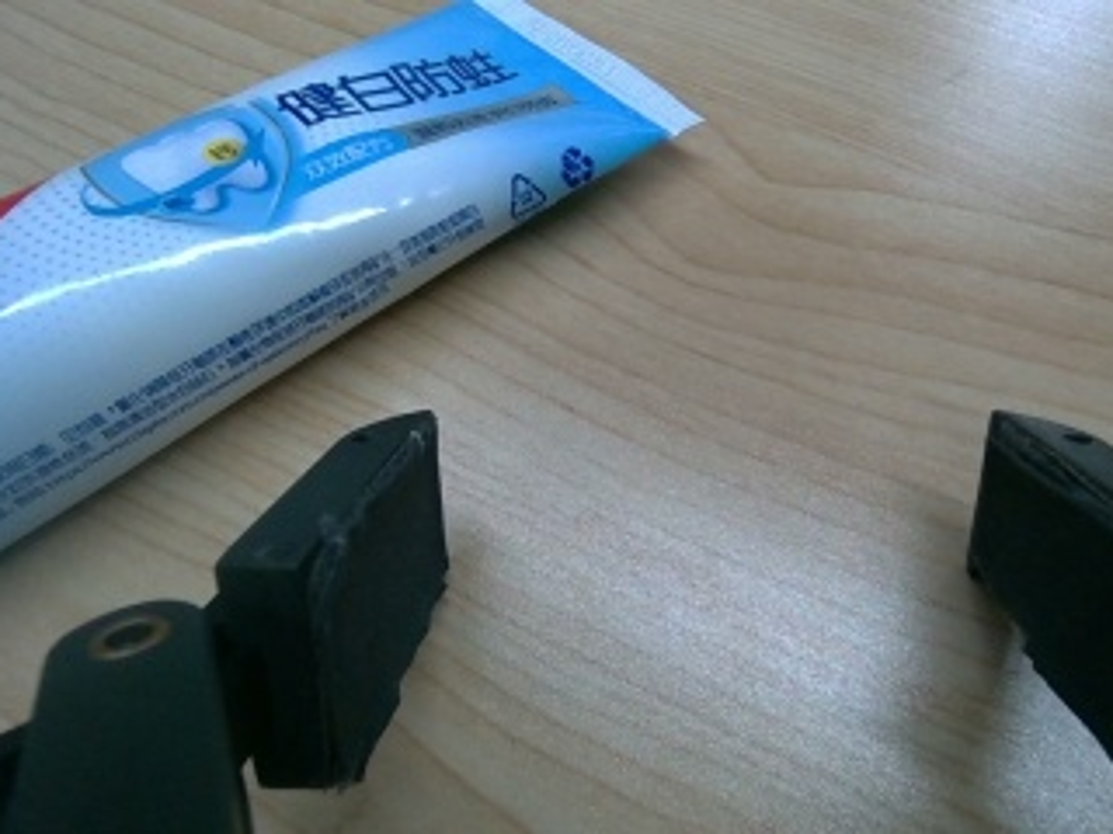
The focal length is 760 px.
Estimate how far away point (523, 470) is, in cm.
11.3
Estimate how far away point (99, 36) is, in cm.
16.5
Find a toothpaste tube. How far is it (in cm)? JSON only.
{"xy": [123, 293], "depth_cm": 9.7}
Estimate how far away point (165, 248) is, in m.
0.100
